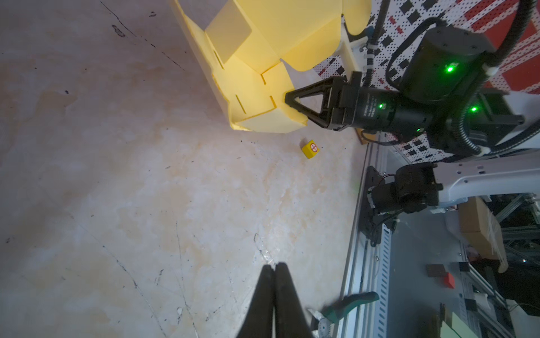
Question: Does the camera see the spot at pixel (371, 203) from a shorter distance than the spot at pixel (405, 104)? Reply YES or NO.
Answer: NO

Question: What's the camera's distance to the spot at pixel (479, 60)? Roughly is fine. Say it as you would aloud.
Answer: twenty centimetres

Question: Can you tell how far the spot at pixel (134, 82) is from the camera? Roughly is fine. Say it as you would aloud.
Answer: twenty-nine centimetres

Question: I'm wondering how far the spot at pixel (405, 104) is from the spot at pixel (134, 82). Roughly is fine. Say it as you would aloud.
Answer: thirty-nine centimetres

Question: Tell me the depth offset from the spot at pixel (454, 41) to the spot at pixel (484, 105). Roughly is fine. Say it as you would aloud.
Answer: four centimetres

